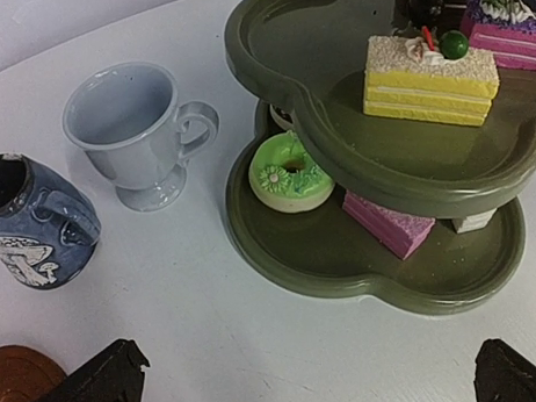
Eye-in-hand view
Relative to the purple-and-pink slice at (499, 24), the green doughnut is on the left in the image.
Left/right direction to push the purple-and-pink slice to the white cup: left.
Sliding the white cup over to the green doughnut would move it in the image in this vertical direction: down.
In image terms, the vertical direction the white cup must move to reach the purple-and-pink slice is up.
